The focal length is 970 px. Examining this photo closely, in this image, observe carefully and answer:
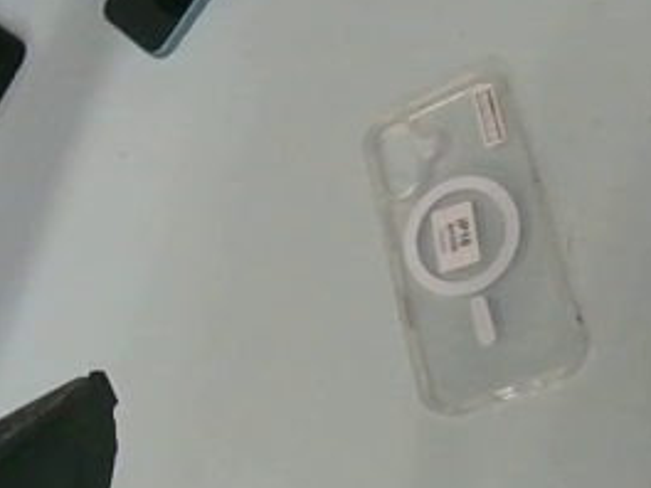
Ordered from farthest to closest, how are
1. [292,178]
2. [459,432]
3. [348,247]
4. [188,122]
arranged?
[188,122] > [292,178] > [348,247] > [459,432]

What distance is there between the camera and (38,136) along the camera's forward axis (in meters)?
0.623

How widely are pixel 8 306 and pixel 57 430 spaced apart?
49.0 centimetres

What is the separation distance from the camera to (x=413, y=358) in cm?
43.1

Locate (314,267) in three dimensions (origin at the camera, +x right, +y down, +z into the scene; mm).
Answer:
(-5, 12, 477)

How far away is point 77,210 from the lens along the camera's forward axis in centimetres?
58.3

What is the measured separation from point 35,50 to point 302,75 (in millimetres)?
222

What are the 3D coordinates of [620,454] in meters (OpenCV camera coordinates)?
(0.117, 0.083, 0.370)

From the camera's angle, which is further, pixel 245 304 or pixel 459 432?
pixel 245 304

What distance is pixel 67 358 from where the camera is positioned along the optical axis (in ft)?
1.815

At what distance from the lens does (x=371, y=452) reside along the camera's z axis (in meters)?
0.431

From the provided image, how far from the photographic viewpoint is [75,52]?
2.054 ft

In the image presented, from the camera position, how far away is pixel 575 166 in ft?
1.368

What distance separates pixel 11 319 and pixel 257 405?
196 millimetres

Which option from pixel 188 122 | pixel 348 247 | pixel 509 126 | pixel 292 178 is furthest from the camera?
pixel 188 122

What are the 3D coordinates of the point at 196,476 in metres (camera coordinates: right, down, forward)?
(-0.064, 0.116, 0.481)

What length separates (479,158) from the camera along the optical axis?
17.37 inches

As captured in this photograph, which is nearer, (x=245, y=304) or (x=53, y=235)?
(x=245, y=304)

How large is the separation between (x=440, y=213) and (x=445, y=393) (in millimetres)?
82

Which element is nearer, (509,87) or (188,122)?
(509,87)

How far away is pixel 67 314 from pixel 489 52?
281 mm

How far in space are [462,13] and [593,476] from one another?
23.2 cm

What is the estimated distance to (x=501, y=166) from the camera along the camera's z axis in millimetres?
434
